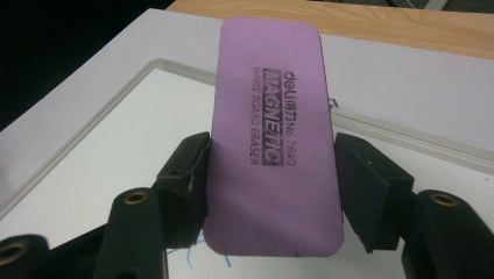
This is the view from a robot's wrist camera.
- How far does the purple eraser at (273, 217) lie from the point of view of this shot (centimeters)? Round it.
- The camera is 9 centimeters from the purple eraser at (273, 217).
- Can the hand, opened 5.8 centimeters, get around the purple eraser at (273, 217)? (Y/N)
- Y
